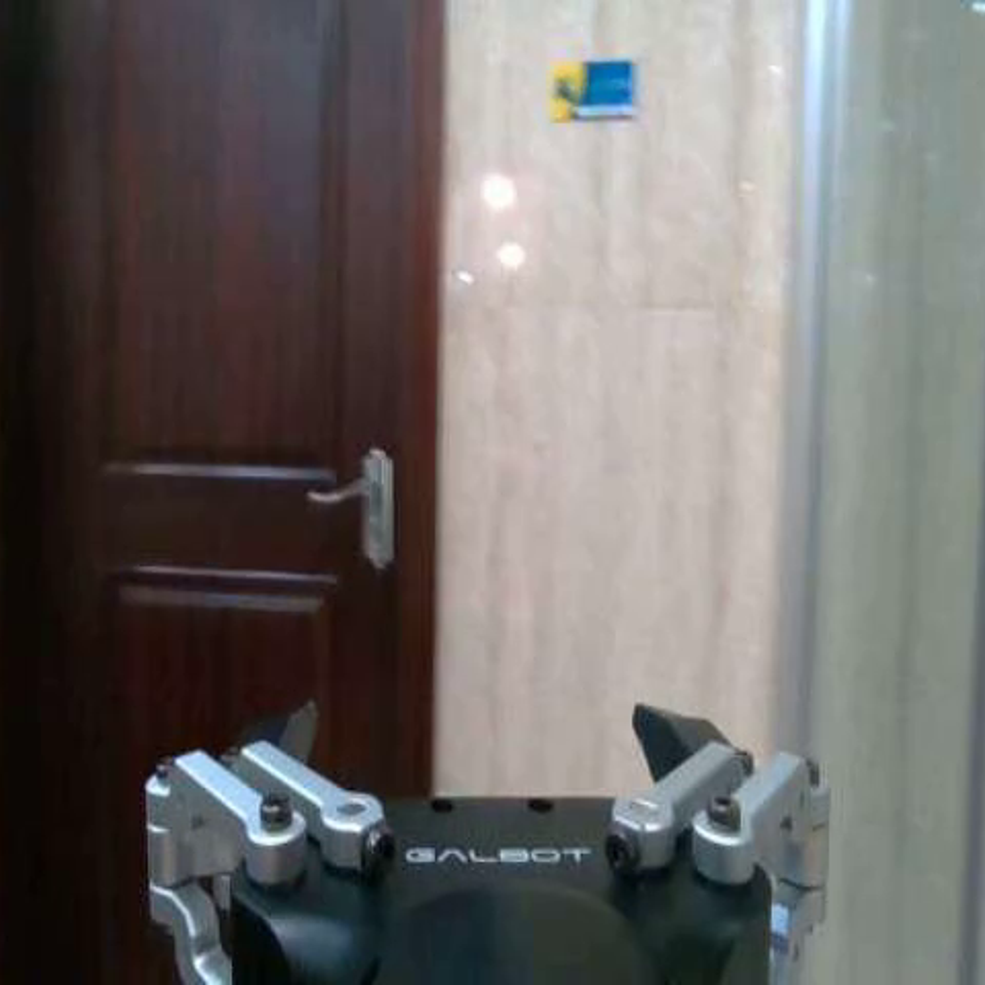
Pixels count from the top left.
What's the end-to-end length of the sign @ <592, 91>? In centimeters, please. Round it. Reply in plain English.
The maximum extent of the sign @ <592, 91> is roughly 12 cm.

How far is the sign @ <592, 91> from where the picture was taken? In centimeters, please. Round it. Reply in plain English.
The sign @ <592, 91> has a depth from the camera of 99 cm.

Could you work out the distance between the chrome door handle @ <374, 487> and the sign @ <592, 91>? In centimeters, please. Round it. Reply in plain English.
The real-world distance between the chrome door handle @ <374, 487> and the sign @ <592, 91> is approximately 57 cm.

